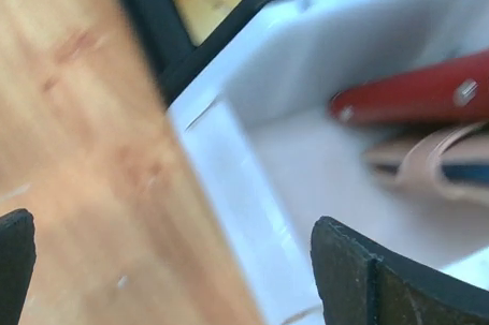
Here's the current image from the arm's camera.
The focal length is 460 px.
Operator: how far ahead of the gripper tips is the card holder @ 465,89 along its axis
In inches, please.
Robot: 1.5 inches
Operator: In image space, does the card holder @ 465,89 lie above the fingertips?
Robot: yes
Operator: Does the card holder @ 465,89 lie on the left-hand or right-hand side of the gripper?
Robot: right
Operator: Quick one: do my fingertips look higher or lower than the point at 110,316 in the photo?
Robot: higher
